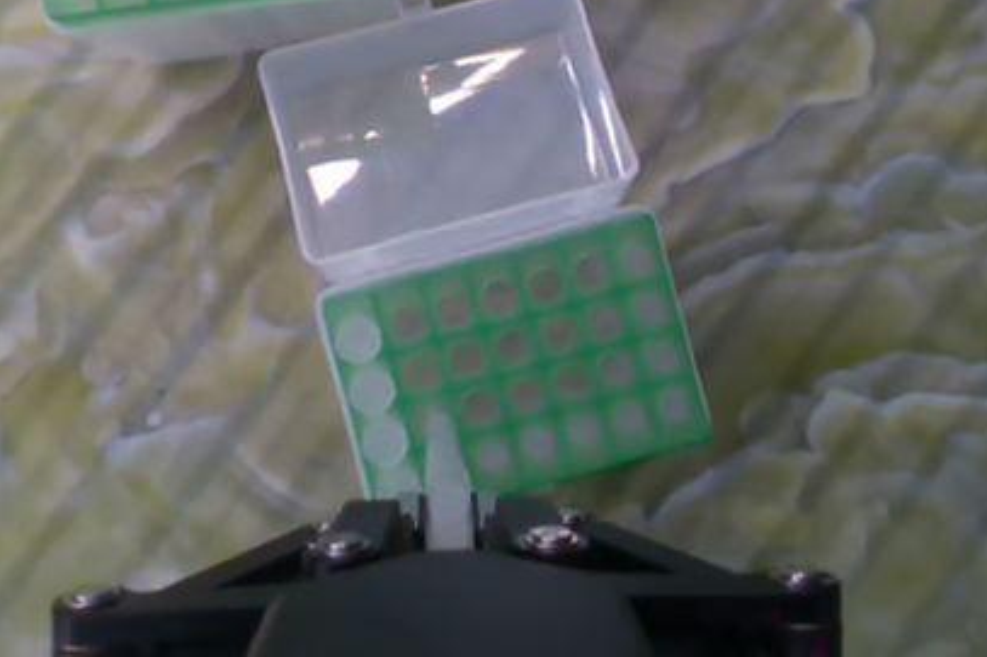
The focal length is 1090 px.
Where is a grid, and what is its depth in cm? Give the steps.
Location: (522, 340)
Opposite edges: (348, 413), (683, 323)
Size in pixels = √((683 − 348)² + (413 − 323)²) = 347 px
Physical size ≈ 12.1 cm
Distance = focal length × physical size / size in pixels = 1090 × 12.1 / 347 = 38.0 cm
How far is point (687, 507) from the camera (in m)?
0.520
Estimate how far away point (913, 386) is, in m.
0.527
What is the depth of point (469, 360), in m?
0.380
